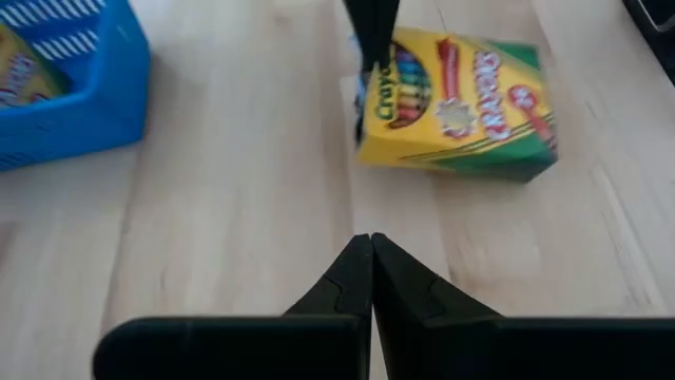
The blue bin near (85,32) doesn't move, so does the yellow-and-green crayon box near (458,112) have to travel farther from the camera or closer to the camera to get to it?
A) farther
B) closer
A) farther
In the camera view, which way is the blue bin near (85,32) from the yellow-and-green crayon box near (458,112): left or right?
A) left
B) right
A) left
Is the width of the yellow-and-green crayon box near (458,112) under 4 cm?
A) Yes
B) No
B) No
